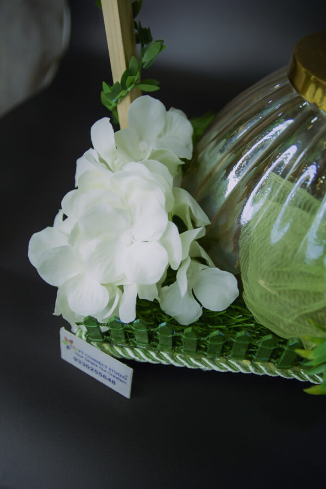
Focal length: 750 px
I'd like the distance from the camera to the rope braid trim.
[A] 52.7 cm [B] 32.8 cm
[A] 52.7 cm
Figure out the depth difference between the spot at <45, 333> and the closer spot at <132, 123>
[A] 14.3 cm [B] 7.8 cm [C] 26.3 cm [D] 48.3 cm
[B] 7.8 cm
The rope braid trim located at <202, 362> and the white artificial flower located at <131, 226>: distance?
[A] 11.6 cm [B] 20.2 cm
[A] 11.6 cm
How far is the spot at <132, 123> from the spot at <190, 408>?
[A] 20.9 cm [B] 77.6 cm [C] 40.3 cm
[A] 20.9 cm
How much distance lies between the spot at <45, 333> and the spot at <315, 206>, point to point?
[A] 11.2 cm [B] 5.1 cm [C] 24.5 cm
[C] 24.5 cm
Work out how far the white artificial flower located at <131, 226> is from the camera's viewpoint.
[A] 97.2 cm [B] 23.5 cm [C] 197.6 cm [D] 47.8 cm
[D] 47.8 cm
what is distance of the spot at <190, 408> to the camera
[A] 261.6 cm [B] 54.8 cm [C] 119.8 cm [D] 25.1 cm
[B] 54.8 cm
